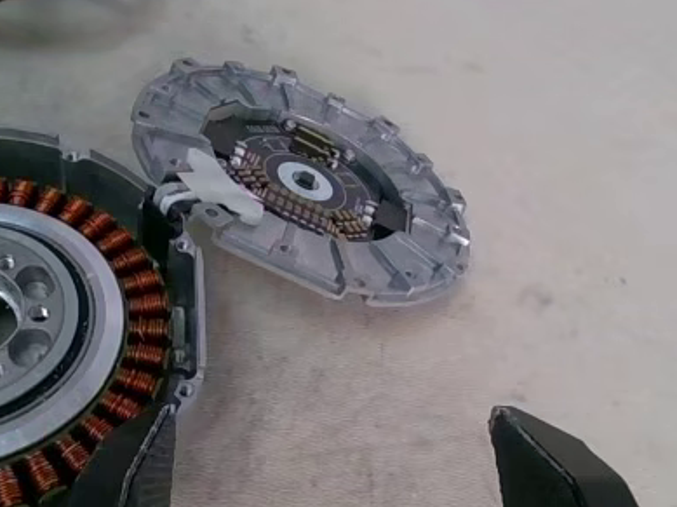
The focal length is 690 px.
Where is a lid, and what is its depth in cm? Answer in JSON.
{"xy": [307, 185], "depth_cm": 17.3}
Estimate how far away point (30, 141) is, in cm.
14.5
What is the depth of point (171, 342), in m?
0.131
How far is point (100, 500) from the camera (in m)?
0.081
